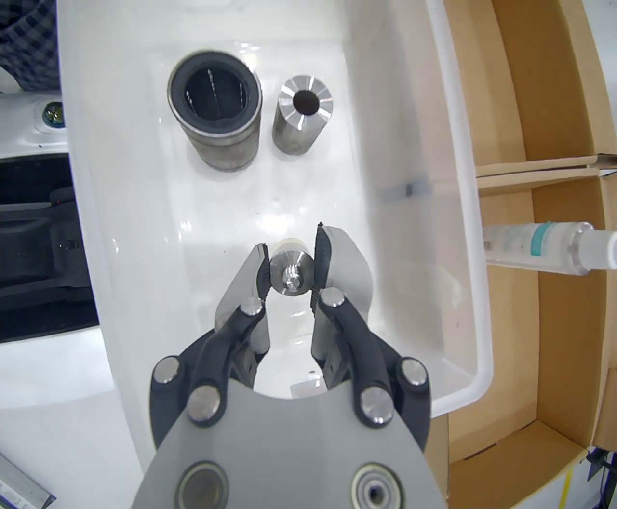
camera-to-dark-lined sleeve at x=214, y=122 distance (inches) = 5.0
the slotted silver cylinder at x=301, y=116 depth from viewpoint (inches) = 6.0
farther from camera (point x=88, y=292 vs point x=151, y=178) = point x=88, y=292
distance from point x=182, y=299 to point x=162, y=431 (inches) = 5.6
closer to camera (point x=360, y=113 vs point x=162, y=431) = point x=162, y=431
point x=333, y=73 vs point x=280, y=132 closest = point x=280, y=132
